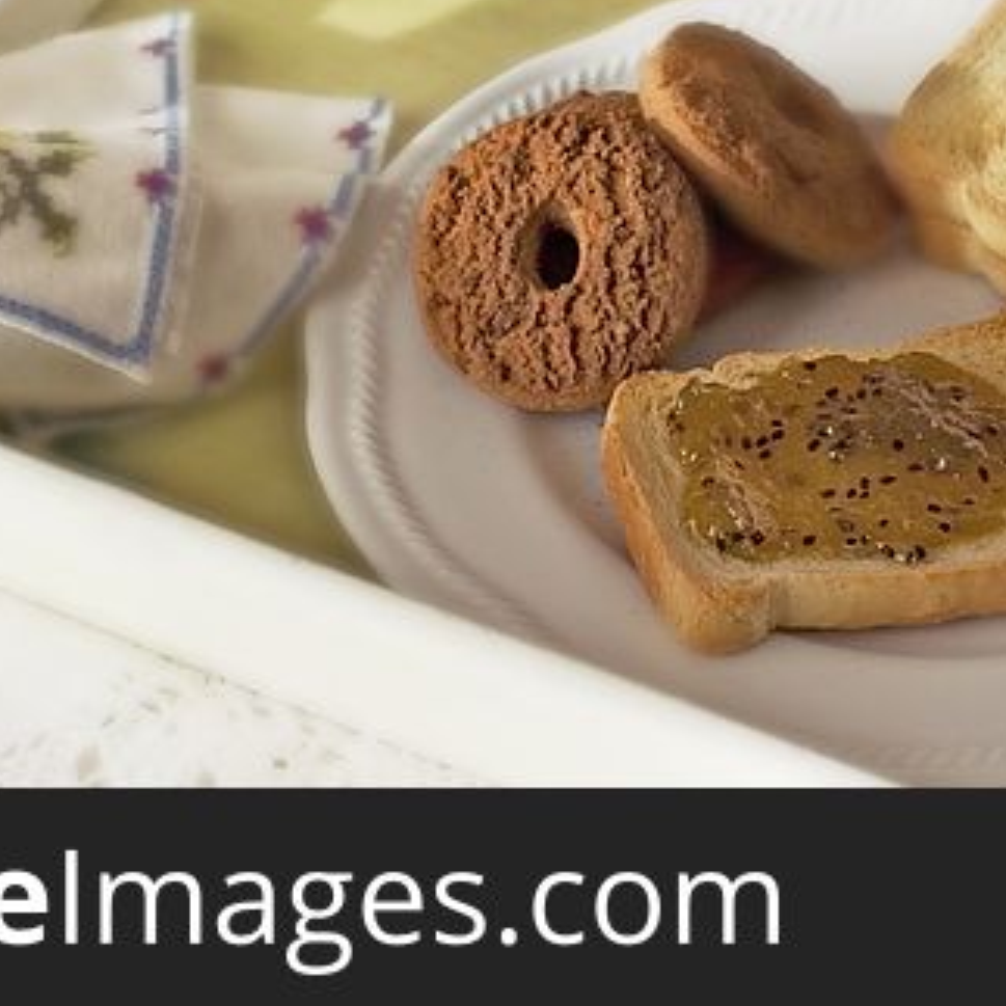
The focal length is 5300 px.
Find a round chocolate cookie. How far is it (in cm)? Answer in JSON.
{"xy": [562, 253], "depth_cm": 90.8}
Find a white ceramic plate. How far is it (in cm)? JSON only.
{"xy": [970, 683], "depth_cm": 84.0}
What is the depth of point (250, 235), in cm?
91.4
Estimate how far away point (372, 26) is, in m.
1.001
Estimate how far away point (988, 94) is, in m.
0.942
